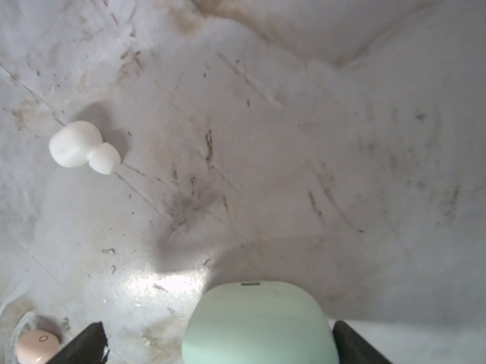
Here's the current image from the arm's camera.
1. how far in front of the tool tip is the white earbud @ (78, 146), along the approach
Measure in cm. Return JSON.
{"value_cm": 3.1}
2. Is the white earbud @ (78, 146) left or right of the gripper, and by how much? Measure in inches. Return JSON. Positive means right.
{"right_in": -2.2}
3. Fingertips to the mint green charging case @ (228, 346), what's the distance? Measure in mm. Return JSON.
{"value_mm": 15}
